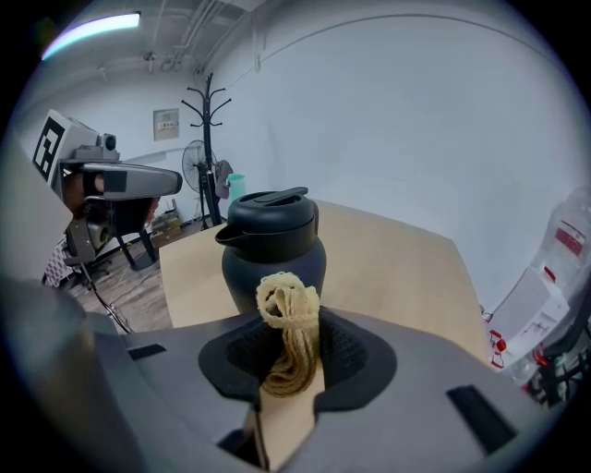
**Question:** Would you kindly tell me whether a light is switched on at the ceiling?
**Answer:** Yes, it is on.

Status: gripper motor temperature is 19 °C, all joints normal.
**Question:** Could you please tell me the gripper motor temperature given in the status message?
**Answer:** The gripper motor temperature is 19 °C.

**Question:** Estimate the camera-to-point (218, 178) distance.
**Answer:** Somewhere near 101.3 cm.

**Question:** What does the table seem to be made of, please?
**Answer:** Light-coloured wood or wood laminate

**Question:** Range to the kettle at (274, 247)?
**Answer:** Close to 12.2 cm.

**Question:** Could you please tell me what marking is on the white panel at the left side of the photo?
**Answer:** A black-and-white square marker pattern

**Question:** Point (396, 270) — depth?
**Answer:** I'd estimate 37.3 cm.

